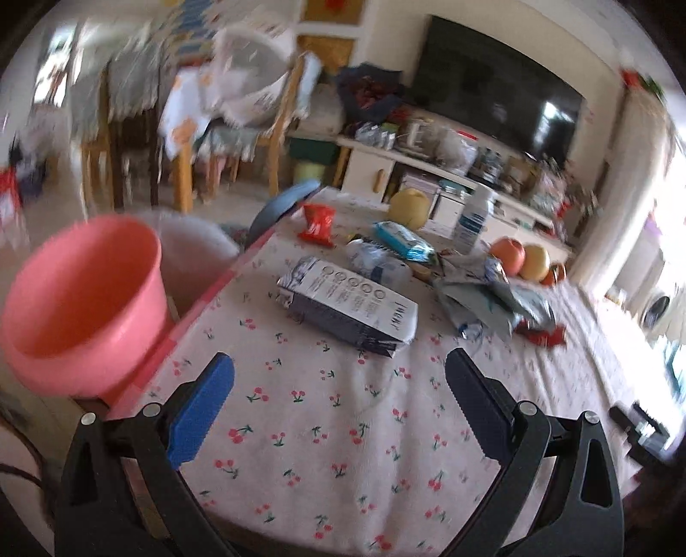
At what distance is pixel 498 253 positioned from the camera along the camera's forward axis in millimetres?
420

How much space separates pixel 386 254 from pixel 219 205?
1.35m

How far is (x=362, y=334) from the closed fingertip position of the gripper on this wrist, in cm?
9.8

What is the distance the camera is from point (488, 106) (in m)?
1.17

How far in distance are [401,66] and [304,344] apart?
172.1 cm

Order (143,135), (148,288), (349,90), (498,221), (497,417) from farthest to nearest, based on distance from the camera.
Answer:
(498,221)
(349,90)
(143,135)
(148,288)
(497,417)

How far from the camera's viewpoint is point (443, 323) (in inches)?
11.53

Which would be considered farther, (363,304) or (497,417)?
(363,304)

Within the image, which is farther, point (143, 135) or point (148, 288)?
point (143, 135)

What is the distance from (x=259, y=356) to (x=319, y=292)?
3.12 inches

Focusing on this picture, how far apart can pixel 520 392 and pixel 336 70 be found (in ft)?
5.46

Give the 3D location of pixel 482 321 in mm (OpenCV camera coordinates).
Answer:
(149, 44, 241)

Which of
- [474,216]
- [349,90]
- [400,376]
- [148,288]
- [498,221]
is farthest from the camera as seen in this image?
[498,221]

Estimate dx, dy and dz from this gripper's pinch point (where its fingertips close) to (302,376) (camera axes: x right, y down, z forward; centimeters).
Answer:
(-2.9, 4.5, 7.4)

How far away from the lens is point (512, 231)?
1.35m

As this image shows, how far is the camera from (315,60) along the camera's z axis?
41.76 inches

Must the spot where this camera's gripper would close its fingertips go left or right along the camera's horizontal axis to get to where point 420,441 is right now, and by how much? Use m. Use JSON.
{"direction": "right", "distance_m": 0.066}

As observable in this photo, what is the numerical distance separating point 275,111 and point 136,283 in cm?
126.2

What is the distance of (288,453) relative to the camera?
0.495 ft

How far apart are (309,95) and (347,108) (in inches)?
9.06

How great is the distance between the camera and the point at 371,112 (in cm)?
123.6

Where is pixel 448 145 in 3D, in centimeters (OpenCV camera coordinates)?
(59.5, -73.1, 120.6)

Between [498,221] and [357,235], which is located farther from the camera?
[498,221]

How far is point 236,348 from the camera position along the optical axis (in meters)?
0.21

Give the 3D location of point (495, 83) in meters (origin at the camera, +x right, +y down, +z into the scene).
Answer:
(0.970, -1.213, 1.059)

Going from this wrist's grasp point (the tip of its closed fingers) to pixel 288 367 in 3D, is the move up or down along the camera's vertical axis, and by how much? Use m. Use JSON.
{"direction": "down", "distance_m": 0.039}

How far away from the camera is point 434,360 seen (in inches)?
9.64
